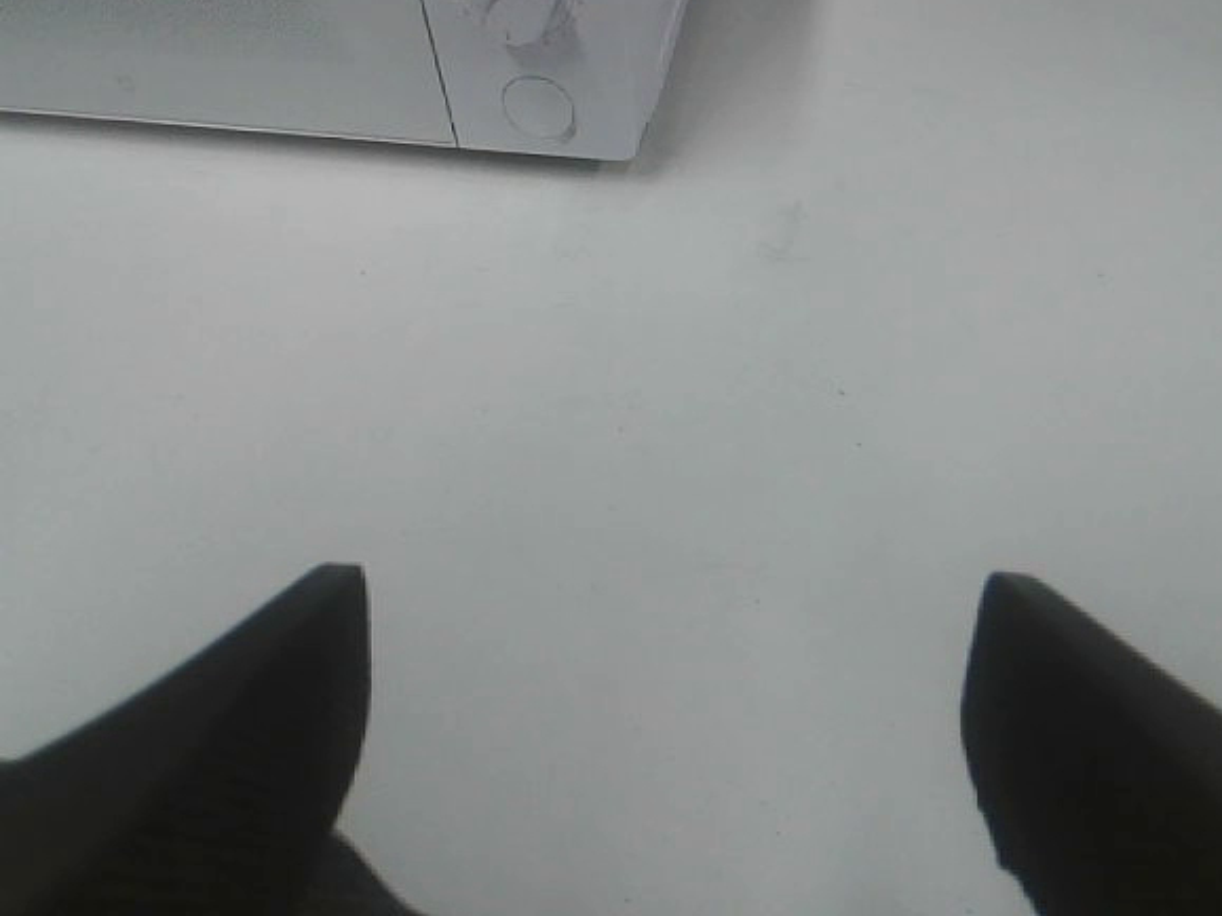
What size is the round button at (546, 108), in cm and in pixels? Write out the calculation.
True span ≈ 3.3 cm
Endpoints: (505, 108), (573, 108)
Apparent span = 573 - 505 = 68 px
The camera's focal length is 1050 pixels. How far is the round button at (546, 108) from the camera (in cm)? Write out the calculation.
Distance from the camera = focal length · true span / apparent span = 1050 · 3.3 / 68 = 51.0 cm
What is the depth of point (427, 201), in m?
0.53
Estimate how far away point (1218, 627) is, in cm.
37.0
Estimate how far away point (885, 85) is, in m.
0.58
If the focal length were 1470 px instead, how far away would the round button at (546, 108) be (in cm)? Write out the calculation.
Distance from the camera = focal length · true span / apparent span = 1470 · 3.3 / 68 = 71.3 cm
